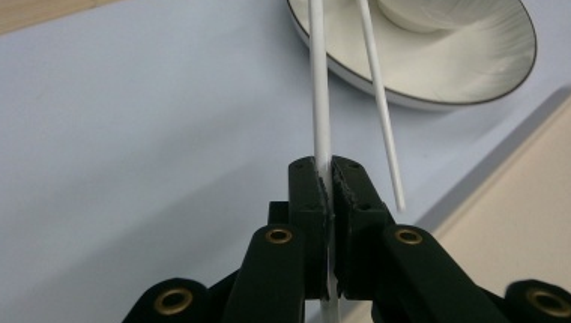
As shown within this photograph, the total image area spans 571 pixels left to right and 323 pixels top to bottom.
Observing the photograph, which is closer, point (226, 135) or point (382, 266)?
point (382, 266)

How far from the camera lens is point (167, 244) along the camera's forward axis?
164mm

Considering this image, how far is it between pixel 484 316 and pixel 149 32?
0.781 feet

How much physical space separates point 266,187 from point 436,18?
0.151 meters

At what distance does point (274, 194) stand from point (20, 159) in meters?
0.134

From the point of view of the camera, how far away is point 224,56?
220mm

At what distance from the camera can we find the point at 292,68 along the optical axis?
223mm

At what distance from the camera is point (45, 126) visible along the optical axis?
183mm

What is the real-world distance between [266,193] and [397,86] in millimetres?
118

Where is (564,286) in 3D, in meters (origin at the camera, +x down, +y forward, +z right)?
(0.070, 0.177, 0.157)

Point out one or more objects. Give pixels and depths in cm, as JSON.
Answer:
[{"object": "saucer", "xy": [459, 66], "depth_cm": 23.5}]

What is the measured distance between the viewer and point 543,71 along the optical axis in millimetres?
261

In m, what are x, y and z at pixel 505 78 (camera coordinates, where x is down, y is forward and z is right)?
(-0.056, 0.215, 0.149)

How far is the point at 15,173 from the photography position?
17.0cm

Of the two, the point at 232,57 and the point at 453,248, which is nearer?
the point at 453,248

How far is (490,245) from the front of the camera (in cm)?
18.3

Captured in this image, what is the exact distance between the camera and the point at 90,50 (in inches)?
8.24

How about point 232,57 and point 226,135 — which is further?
point 232,57
